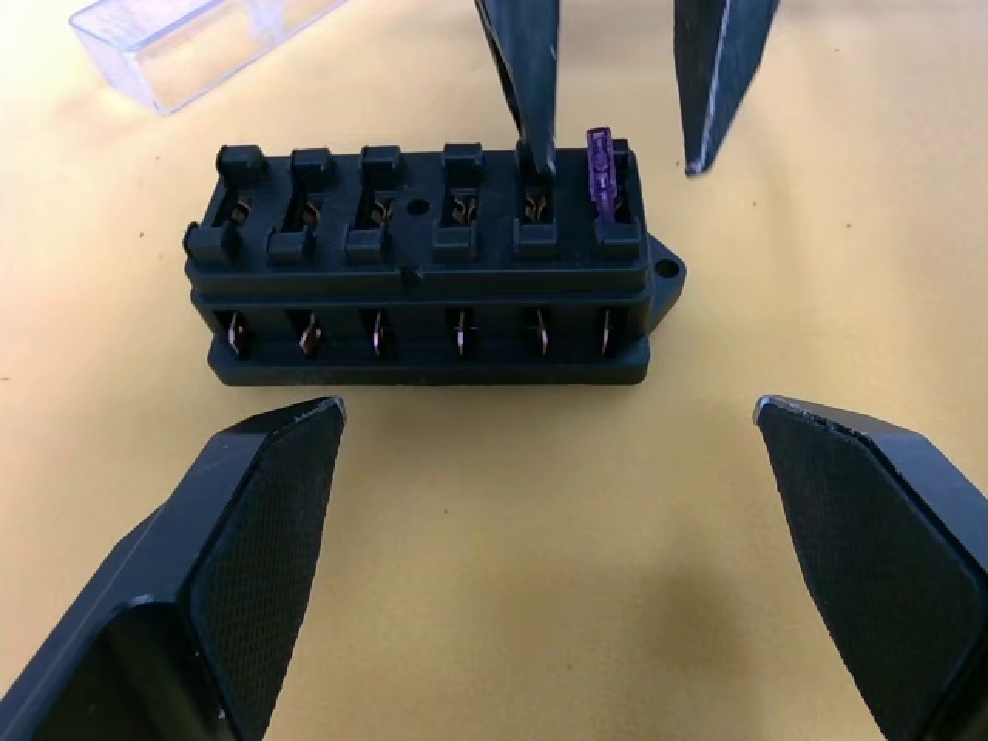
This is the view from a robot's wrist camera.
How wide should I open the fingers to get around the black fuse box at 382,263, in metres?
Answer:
Something like 0.049 m.
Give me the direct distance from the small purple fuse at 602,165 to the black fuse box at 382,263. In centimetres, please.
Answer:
It comes to 4.5 cm.
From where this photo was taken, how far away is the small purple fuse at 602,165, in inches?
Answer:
4.4 in from the camera.
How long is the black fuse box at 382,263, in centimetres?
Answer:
I make the black fuse box at 382,263 about 10.1 cm.
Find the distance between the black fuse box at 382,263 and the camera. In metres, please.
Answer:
0.114 m.
